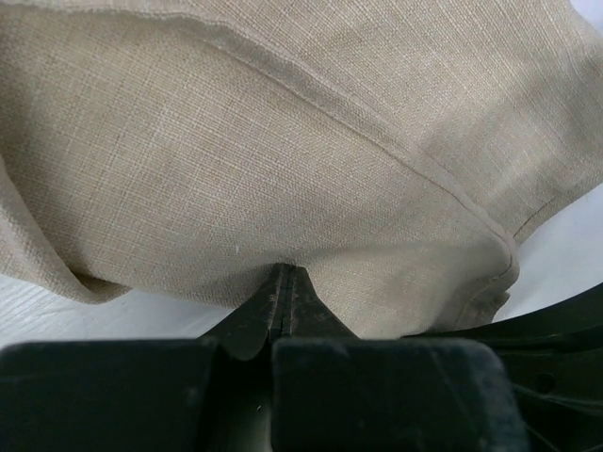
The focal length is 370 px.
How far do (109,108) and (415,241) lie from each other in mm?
134

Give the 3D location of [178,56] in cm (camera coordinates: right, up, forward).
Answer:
(-3.7, 5.1, 10.7)

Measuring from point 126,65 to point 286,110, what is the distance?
0.166ft

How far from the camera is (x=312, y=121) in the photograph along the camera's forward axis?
13.2 cm

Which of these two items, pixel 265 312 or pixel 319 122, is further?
pixel 319 122

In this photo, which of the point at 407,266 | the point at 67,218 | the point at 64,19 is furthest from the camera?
the point at 407,266

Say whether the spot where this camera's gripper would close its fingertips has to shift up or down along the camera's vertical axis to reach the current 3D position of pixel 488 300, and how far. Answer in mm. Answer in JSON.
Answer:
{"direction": "down", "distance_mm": 25}

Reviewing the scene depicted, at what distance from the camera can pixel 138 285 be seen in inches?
5.08

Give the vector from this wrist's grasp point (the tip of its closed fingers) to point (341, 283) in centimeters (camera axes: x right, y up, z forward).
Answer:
(2.3, -0.8, 1.8)

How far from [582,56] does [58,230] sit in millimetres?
220

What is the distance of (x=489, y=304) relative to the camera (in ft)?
0.710

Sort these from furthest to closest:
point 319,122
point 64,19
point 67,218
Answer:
point 319,122, point 67,218, point 64,19

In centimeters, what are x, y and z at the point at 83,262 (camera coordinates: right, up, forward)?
(-7.2, -1.0, 12.0)

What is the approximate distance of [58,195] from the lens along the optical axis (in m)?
0.110

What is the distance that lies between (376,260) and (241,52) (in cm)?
10.4

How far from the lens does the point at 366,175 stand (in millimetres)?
146

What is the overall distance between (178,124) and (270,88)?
3.2cm

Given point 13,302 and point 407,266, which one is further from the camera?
point 407,266

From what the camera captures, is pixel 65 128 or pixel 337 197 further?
pixel 337 197

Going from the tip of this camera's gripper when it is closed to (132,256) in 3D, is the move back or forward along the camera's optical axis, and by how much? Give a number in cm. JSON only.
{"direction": "back", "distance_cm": 2.5}

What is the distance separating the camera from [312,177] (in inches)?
5.37

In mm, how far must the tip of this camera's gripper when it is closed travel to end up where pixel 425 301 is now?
87

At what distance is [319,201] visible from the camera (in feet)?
0.462

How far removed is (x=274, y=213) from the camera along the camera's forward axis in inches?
5.36

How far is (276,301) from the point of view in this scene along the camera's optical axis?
101 millimetres

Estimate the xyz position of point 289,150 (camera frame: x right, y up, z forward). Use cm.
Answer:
(-0.5, 2.9, 13.0)
